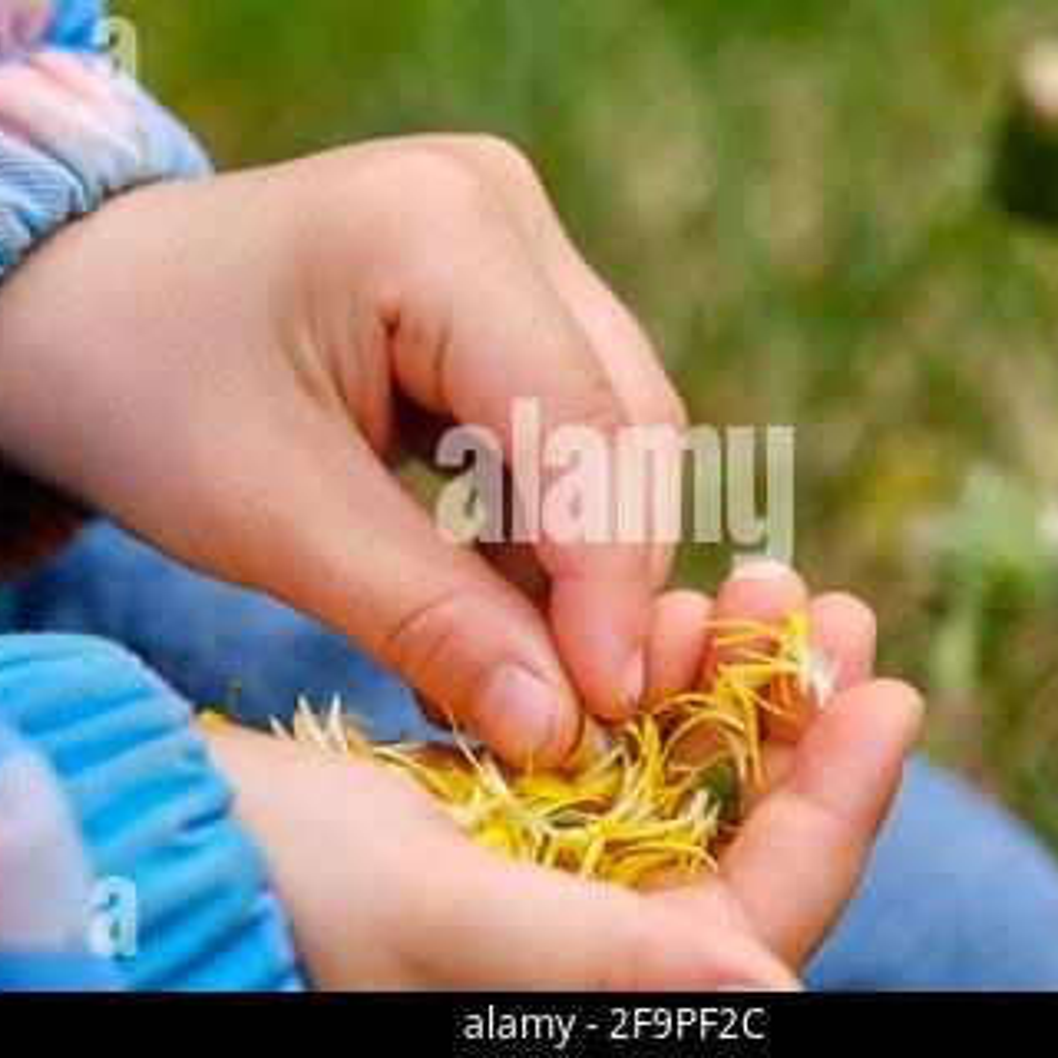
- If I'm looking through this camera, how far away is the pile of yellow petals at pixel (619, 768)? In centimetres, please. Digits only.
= 51.8
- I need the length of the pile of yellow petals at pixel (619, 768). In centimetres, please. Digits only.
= 7.5
